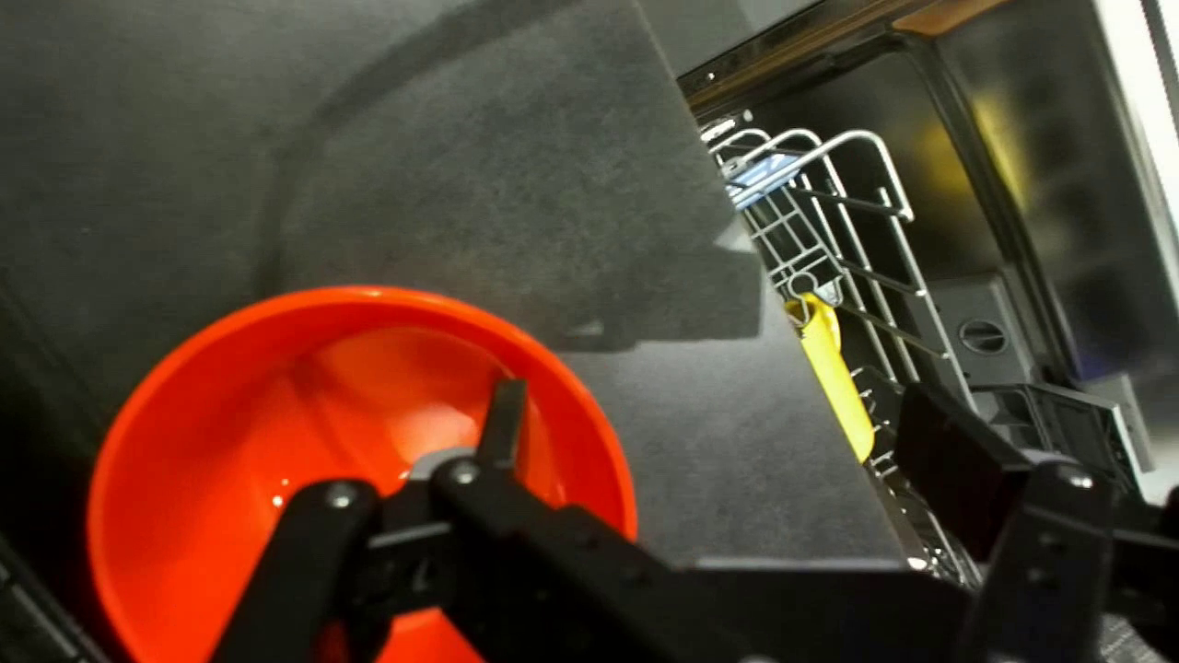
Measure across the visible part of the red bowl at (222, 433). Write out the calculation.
Actual size ≈ 12.8 cm
Opposite edges: (87, 524), (580, 382)
Apparent size = √((580 - 87)² + (524 - 382)²) = 513 px
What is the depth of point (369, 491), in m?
0.107
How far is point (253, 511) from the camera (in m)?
0.211
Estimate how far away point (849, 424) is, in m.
0.423
